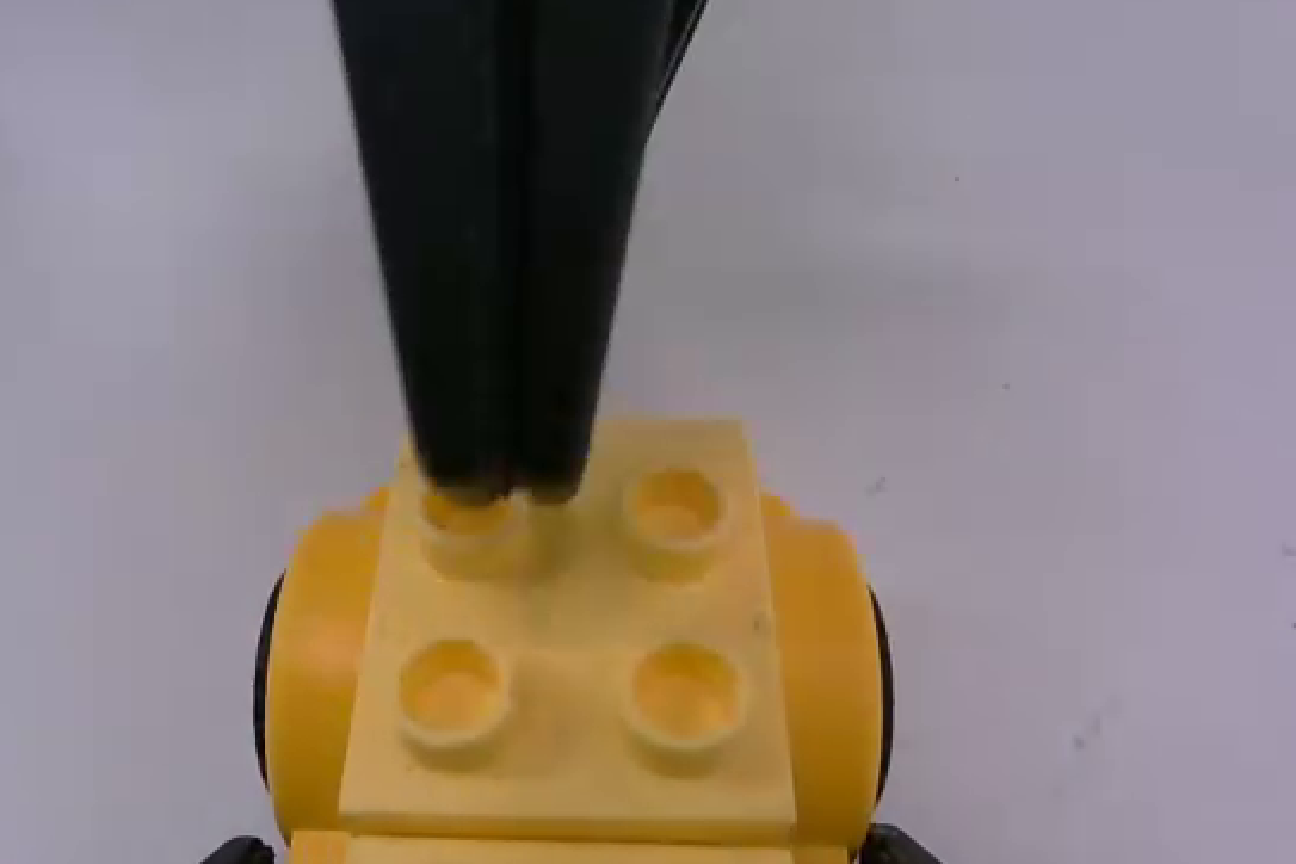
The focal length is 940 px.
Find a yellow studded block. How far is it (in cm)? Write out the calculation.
Location: (569, 667)
Opposite edges: (371, 622), (774, 633)
Size in the image = sqrt((774 - 371)^2 + (633 - 622)^2) = 403 px
True size ≈ 3.3 cm
Distance = focal length * true size / size in the image = 940 * 3.3 / 403 = 7.7 cm
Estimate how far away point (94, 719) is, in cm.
11.7
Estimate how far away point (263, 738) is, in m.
0.091
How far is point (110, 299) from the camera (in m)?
0.159
